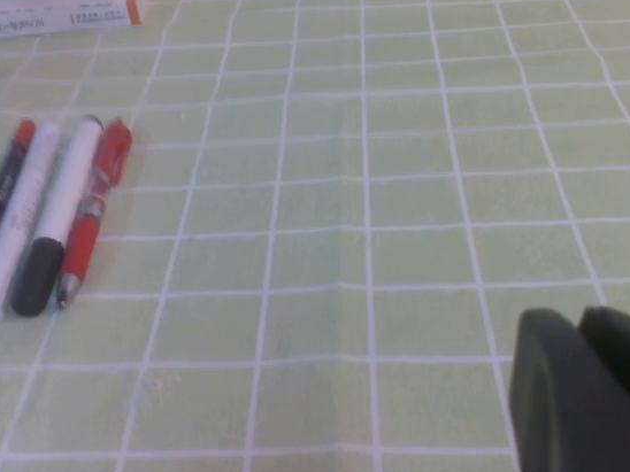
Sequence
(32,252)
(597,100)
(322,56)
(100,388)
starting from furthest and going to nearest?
1. (322,56)
2. (597,100)
3. (32,252)
4. (100,388)

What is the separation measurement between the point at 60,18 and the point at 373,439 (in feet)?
1.385

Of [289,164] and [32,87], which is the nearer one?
[289,164]

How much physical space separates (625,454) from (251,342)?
0.740 feet

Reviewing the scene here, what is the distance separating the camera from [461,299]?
29.8 centimetres

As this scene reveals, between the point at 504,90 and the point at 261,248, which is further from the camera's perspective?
the point at 504,90

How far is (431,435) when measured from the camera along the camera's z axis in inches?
3.01

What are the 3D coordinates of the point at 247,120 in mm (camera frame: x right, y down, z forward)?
(-41, -70, 418)

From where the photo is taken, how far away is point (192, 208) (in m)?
0.362

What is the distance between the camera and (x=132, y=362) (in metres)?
0.291

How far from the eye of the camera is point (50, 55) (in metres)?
0.506

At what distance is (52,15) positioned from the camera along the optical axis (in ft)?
1.728

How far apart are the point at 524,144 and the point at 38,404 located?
0.269m

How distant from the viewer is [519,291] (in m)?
0.299

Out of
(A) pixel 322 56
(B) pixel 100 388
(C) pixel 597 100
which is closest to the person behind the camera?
(B) pixel 100 388

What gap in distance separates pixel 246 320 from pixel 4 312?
0.112m

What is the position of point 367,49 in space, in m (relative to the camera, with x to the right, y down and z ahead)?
(0.035, -0.125, 0.466)

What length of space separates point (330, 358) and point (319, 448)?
4.0 centimetres

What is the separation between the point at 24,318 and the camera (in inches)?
12.42

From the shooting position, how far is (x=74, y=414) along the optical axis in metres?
0.276

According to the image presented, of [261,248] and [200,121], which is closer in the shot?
[261,248]

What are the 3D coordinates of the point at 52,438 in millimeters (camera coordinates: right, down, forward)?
(-101, 78, 269)

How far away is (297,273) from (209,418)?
8.1cm
